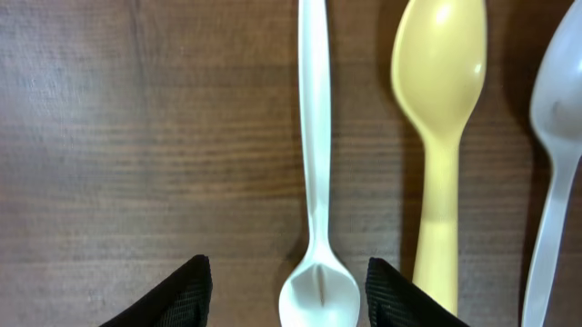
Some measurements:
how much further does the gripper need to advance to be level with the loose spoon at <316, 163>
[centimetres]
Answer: 4
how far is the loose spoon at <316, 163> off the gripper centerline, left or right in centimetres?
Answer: right 1
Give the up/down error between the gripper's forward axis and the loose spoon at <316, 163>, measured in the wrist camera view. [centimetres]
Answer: up 2
